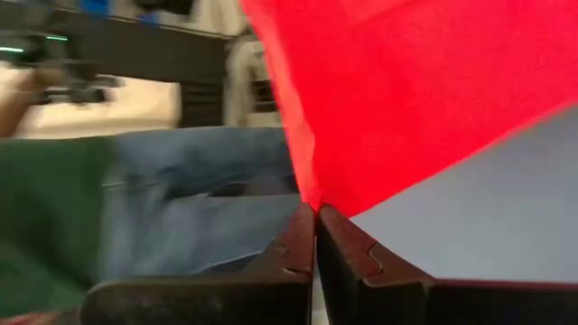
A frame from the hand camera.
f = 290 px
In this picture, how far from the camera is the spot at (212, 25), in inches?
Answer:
109.3 in
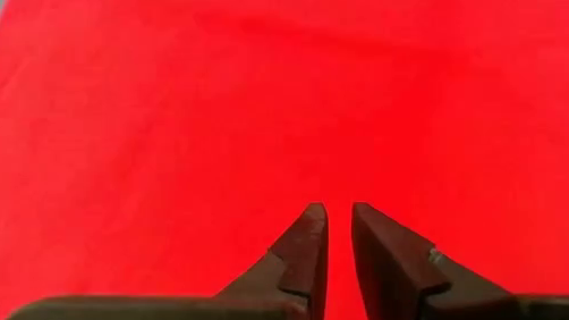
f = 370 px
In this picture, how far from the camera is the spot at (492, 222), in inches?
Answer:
6.2 in
